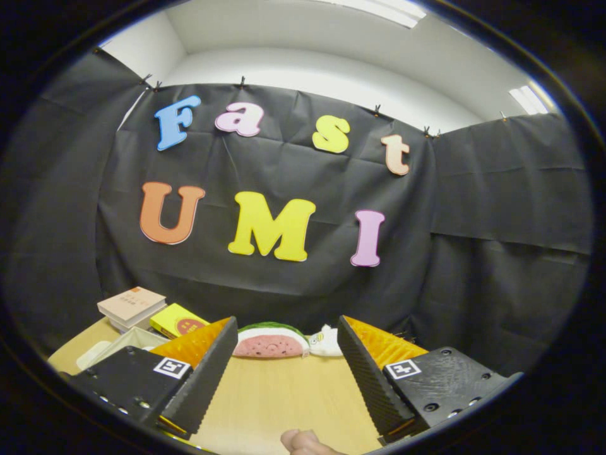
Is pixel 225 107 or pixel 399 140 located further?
pixel 399 140

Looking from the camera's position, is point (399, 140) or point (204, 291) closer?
point (204, 291)

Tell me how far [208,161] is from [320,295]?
88.9 cm

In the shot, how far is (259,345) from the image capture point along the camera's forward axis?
546 mm

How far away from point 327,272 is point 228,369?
638 millimetres

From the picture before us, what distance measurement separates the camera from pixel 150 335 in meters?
0.328

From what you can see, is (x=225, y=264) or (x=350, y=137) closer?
(x=225, y=264)

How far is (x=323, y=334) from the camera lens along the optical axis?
0.649m

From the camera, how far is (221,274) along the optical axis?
823 millimetres

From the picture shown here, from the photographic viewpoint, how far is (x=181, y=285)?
0.780m

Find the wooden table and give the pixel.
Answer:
(276,398)

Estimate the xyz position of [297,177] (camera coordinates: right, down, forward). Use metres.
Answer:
(-0.023, -0.261, 0.900)

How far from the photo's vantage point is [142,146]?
2.413ft

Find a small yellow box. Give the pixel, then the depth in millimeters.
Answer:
(176, 320), 538 millimeters

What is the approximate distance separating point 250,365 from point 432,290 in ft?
3.306

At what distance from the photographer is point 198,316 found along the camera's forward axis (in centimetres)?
78.8

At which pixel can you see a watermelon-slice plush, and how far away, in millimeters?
(271,342), 563 millimeters

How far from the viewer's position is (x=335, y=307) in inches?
36.31

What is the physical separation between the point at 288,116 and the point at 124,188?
0.957 m

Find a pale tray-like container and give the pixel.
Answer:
[120, 345]

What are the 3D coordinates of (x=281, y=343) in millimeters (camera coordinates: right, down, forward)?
(-69, 444, 573)

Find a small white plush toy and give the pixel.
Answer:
[324,340]
